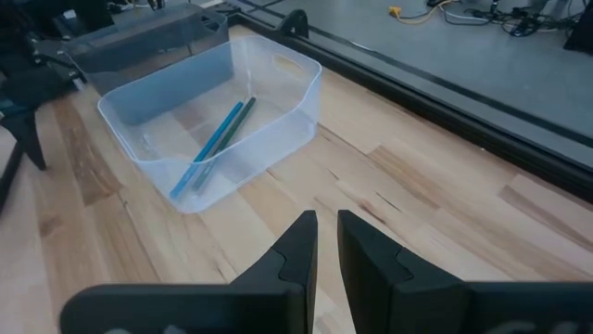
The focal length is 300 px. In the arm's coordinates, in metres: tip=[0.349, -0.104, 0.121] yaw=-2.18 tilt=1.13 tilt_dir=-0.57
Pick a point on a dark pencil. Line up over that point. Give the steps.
Dark pencil: pixel (229, 135)
Going straight down, the gripper lands at: (325, 333)
Offset right in the picture ≈ -0.102 m
Offset up in the picture ≈ 0.212 m
Picture right, in the arm's axes = (cos(yaw), sin(yaw)) = (cos(-2.18), sin(-2.18)) = (-0.572, -0.820)
Picture up, in the arm's axes = (-sin(yaw), cos(yaw)) = (0.820, -0.572)
Move = offset right * picture right + offset up * picture up = -0.102 * (-0.572, -0.820) + 0.212 * (0.820, -0.572) = (0.232, -0.038) m
Goal = tip + move = (0.349, -0.104) + (0.232, -0.038) = (0.581, -0.142) m
Length of the move = sqrt(0.232^2 + (-0.038)^2) = 0.235 m
Already lined up (within 0.02 m)? 0.235 >= 0.02, so no
